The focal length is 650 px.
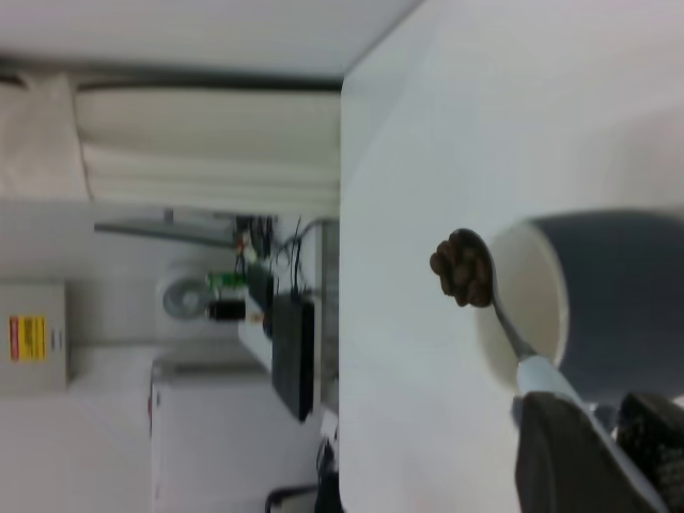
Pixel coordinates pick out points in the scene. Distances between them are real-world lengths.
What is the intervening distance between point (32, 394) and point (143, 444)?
502 millimetres

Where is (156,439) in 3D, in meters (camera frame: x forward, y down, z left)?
(2.710, 0.735, 0.745)

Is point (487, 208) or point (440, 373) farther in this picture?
point (440, 373)

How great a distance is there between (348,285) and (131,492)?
239.3cm

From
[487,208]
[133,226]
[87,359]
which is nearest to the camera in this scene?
[487,208]

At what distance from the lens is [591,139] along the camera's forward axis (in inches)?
14.83

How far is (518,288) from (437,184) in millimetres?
281

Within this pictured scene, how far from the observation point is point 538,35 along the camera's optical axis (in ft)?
1.409

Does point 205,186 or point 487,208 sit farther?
point 205,186

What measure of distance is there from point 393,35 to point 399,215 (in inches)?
7.50

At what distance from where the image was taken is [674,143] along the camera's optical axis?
31.6 cm

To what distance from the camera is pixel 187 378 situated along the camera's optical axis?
2.759 meters

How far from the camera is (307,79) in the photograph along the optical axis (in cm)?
89.0

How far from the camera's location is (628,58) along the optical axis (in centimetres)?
34.7

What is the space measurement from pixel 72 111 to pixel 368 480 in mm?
596

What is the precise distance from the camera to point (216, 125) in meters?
0.856

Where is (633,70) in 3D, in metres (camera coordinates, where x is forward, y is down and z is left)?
(0.344, -0.101, -0.155)

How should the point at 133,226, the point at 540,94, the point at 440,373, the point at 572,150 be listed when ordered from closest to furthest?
the point at 572,150
the point at 540,94
the point at 440,373
the point at 133,226

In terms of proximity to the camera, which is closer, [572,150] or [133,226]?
[572,150]

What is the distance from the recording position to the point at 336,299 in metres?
1.346

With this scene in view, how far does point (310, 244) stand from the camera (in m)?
1.392

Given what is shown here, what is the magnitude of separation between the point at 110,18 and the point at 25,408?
2.429 meters

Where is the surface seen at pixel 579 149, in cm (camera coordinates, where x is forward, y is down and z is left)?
(38.6, -6.7, -14.3)
